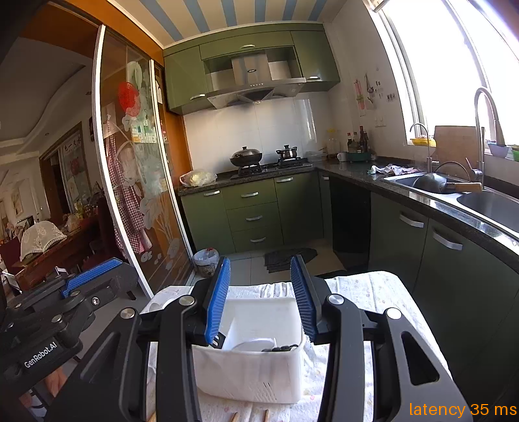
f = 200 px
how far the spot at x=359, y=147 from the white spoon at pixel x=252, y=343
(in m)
~1.81 m
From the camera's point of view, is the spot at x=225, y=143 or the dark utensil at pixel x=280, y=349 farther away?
The spot at x=225, y=143
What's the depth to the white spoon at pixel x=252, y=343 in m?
~0.13 m
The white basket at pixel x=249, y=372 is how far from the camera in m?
~0.13 m
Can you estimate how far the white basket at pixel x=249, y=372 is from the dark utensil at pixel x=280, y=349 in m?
~0.05 m
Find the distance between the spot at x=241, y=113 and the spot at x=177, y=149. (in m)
~0.81 m
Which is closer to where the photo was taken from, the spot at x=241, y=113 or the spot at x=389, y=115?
The spot at x=389, y=115
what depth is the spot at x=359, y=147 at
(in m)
~1.53 m
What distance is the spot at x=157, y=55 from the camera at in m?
~1.32 m
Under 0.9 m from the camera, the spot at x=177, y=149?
No
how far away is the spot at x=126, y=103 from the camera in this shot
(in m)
~1.00 m
